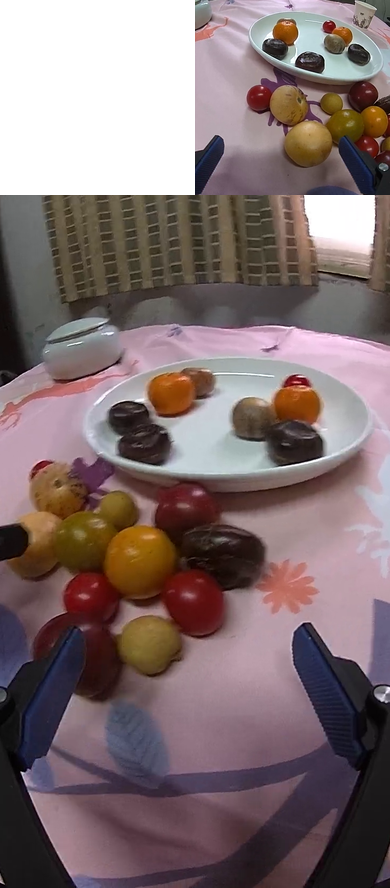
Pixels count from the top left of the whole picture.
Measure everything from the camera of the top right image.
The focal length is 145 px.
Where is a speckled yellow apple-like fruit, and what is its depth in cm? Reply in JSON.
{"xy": [289, 104], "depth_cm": 13.8}
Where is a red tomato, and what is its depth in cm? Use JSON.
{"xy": [258, 97], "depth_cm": 15.5}
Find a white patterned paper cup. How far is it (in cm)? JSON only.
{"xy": [364, 14], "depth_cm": 31.8}
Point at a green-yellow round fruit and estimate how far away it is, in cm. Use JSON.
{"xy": [345, 126], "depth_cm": 12.8}
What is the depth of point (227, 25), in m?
0.310
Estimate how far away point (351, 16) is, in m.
0.417
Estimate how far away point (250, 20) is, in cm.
33.3
